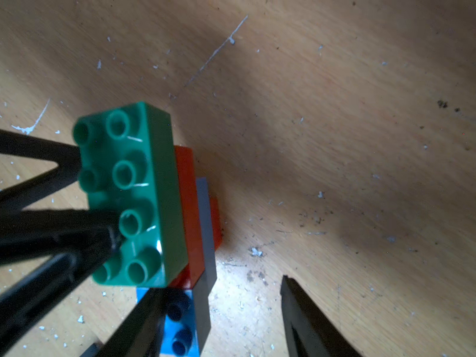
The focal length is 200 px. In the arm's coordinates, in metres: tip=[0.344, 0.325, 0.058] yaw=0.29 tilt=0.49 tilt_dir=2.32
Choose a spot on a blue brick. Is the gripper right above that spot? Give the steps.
Blue brick: at (182, 311)
Going straight down, the gripper lands at: (235, 251)
Error right in the picture ≈ -0.013 m
Error up in the picture ≈ -0.002 m
Picture right, in the arm's axes = (cos(yaw), sin(yaw)) = (cos(0.29), sin(0.29)) = (0.958, 0.286)
Picture up, in the arm's axes = (-sin(yaw), cos(yaw)) = (-0.286, 0.958)
Move = error right × picture right + error up × picture up = -0.013 × (0.958, 0.286) + (-0.002) × (-0.286, 0.958) = (-0.012, -0.006) m
Goal = tip + move = (0.344, 0.325) + (-0.012, -0.006) = (0.332, 0.319) m
Length of the move = √((-0.012)² + (-0.006)²) = 0.013 m
Lined up (within 0.02 m)? 0.013 < 0.02, so yes
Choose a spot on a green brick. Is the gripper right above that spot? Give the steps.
Green brick: at (131, 191)
Going straight down, the gripper lands at: (235, 251)
Error right in the picture ≈ -0.026 m
Error up in the picture ≈ 0.047 m
Picture right, in the arm's axes = (cos(yaw), sin(yaw)) = (cos(0.29), sin(0.29)) = (0.958, 0.286)
Picture up, in the arm's axes = (-sin(yaw), cos(yaw)) = (-0.286, 0.958)
Move = error right × picture right + error up × picture up = -0.026 × (0.958, 0.286) + 0.047 × (-0.286, 0.958) = (-0.038, 0.038) m
Goal = tip + move = (0.344, 0.325) + (-0.038, 0.038) = (0.306, 0.363) m
Length of the move = √((-0.038)² + 0.038²) = 0.054 m
Lined up (within 0.02 m)? 0.054 ≥ 0.02, so no
